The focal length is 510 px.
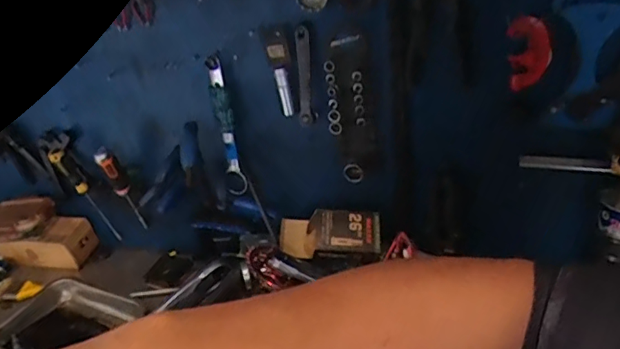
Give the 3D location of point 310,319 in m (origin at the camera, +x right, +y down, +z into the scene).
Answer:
(0.000, 0.074, 0.262)

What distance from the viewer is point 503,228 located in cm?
84.5

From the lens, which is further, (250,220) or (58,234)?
(58,234)

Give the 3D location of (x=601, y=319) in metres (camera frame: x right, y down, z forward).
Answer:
(0.150, 0.075, 0.265)

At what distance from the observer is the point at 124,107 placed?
98.9 centimetres

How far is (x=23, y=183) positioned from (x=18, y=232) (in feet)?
0.397

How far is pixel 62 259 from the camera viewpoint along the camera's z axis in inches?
43.57

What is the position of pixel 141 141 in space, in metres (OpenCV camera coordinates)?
(-0.334, -0.066, 1.020)

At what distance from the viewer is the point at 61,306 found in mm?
1005

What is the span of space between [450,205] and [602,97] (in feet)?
0.912

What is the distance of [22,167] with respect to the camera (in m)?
1.111

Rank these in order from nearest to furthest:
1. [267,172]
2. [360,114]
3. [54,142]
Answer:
1. [360,114]
2. [267,172]
3. [54,142]

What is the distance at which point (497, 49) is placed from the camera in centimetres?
72.4

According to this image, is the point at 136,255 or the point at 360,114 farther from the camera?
the point at 136,255

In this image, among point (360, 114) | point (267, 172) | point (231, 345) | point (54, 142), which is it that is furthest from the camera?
point (54, 142)

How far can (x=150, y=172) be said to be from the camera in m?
1.048

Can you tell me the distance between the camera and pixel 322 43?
2.608 feet

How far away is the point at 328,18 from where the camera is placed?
2.546 ft

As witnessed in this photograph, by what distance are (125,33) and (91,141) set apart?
25.8 cm

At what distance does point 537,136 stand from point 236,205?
20.56 inches

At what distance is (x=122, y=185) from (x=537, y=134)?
0.754 meters

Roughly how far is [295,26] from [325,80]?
0.313 ft

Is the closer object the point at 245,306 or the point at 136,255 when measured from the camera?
the point at 245,306
